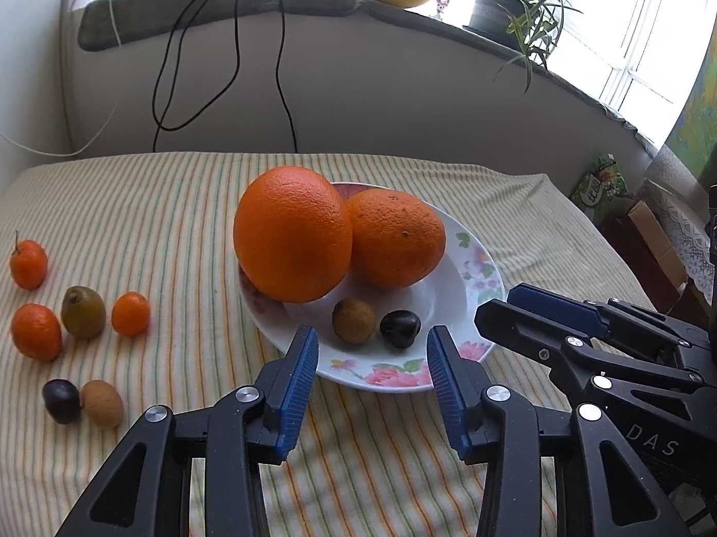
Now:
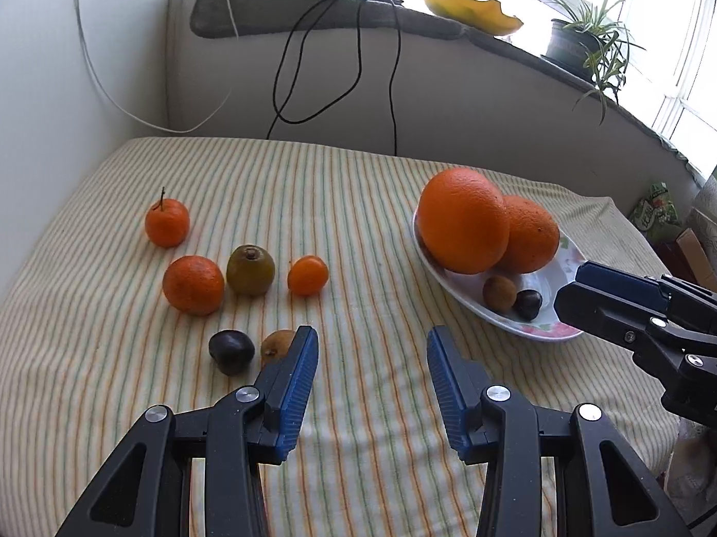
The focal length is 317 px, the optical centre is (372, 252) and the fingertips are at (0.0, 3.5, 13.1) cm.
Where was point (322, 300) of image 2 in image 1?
[148, 341]
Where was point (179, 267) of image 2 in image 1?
[16, 317]
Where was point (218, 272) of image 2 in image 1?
[51, 318]
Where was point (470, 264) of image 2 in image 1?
[290, 292]
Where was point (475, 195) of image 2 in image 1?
[287, 204]
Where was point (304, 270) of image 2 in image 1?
[123, 310]
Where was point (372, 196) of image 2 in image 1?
[228, 207]
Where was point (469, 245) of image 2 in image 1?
[286, 269]
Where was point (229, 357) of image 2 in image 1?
[57, 407]
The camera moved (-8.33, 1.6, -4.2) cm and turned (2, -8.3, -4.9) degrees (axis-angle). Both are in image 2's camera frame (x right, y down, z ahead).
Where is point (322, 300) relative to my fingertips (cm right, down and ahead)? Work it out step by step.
Match in image 1: (148, 341)
Lens distortion: too large to triangulate
Estimated depth ≈ 20.8 cm
Right of the camera = (x - centre x) * depth / focal length = (322 - 372) * 20.8 / 317 = -3.3 cm
Down from the camera = (y - centre y) * depth / focal length = (300 - 252) * 20.8 / 317 = 3.1 cm
Offset = (right, down, depth) - fingertips = (-3.3, 3.1, 20.8) - (0.0, 3.5, 13.1) = (-3.3, -0.4, 7.7) cm
Between the fingers? no
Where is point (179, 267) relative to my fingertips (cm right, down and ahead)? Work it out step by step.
Match in image 1: (16, 317)
Lens distortion: too large to triangulate
Estimated depth ≈ 15.8 cm
Right of the camera ≈ -11.1 cm
Down from the camera ≈ 0.8 cm
Offset = (right, down, depth) - fingertips = (-11.1, 0.8, 15.8) - (0.0, 3.5, 13.1) = (-11.1, -2.7, 2.7) cm
Between the fingers? no
